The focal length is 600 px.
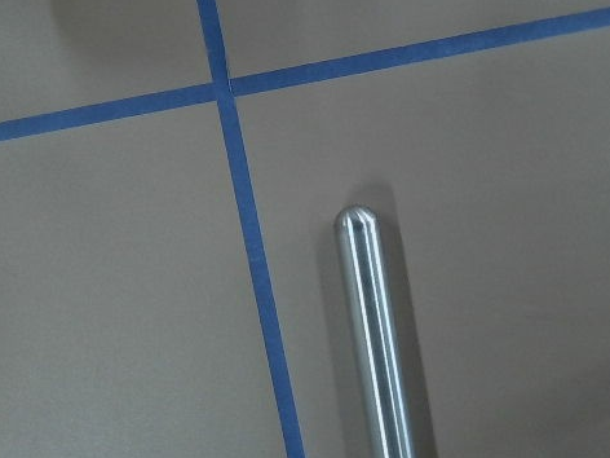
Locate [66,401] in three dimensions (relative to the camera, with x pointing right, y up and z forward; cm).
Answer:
(-13.2, -9.6, 34.2)

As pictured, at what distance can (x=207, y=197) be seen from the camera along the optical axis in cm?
32.4

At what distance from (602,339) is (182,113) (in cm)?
25.8

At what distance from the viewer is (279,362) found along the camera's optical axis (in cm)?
33.5

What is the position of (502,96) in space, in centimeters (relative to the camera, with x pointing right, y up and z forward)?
(10.4, 7.0, 31.1)

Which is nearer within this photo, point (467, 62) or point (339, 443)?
point (467, 62)

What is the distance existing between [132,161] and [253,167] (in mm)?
65

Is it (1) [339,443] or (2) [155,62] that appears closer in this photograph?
(2) [155,62]

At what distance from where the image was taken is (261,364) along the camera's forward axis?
1.100ft

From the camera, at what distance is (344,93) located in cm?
31.4

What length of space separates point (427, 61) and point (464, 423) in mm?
199

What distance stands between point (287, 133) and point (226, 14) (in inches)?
2.72

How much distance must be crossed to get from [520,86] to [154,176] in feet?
0.66

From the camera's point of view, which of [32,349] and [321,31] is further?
[32,349]

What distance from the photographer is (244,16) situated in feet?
1.02

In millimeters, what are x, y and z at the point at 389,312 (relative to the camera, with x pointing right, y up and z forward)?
(44, -43, 315)

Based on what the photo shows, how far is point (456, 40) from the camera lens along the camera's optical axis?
12.14 inches

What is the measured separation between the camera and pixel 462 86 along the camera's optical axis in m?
0.31

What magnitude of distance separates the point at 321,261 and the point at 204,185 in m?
0.07

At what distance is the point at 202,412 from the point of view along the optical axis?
1.115 ft

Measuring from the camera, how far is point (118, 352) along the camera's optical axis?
33.7cm
